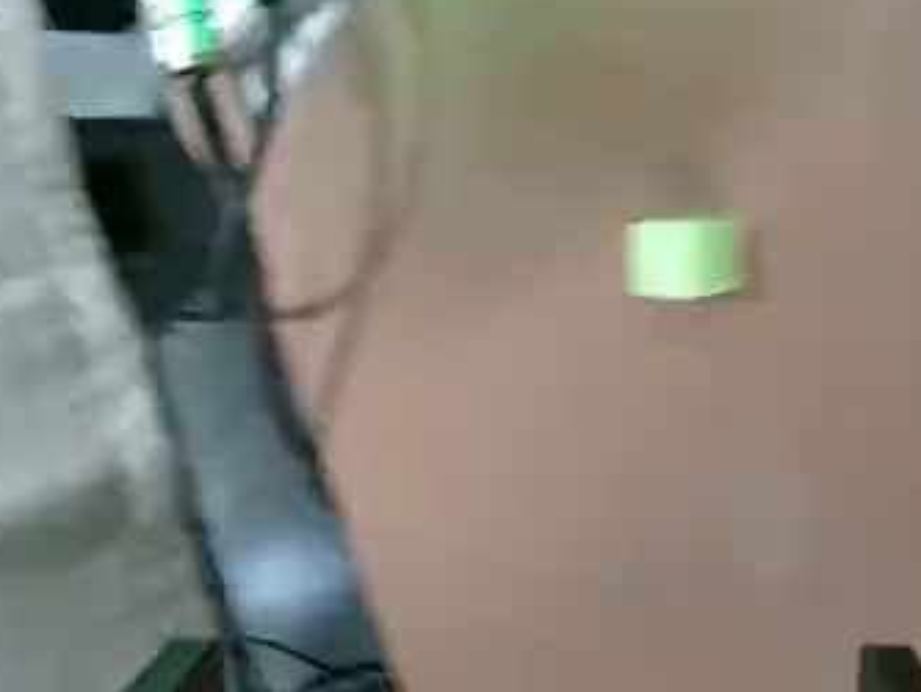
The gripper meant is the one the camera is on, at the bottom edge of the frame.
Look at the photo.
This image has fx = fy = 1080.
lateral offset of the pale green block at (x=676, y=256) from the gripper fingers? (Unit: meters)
0.027 meters right
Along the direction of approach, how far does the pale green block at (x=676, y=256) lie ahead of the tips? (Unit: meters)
0.176 meters
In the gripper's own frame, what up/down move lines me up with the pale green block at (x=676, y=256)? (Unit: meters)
0.046 meters up
